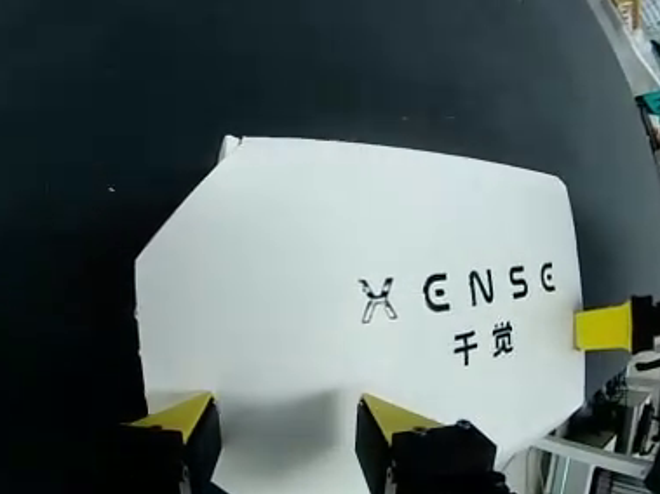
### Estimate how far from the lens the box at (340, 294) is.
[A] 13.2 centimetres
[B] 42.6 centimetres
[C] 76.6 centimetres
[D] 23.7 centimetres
[A]

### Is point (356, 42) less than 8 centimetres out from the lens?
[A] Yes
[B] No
[B]

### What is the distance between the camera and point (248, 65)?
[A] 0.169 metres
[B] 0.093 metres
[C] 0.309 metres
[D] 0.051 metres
[A]

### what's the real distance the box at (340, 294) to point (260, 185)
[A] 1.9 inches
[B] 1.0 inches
[A]

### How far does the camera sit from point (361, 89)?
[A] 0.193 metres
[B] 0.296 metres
[A]

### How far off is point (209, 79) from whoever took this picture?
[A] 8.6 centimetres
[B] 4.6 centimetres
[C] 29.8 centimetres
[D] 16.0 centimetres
[D]

